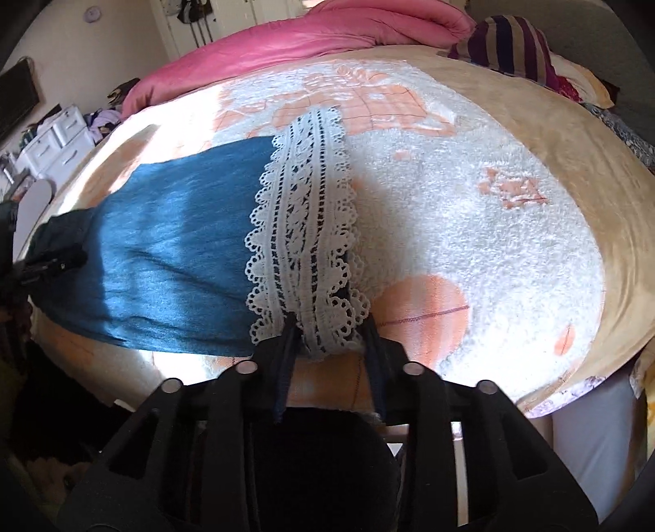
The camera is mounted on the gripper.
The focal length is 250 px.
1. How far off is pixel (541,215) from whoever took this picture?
0.140 m
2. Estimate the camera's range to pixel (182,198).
0.205 m
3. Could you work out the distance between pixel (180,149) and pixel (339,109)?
0.244 m
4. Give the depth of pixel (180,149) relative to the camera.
0.311 m
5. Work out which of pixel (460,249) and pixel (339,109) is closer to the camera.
Pixel (460,249)
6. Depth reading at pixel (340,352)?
0.114 m
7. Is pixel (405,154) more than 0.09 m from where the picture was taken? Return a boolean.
True
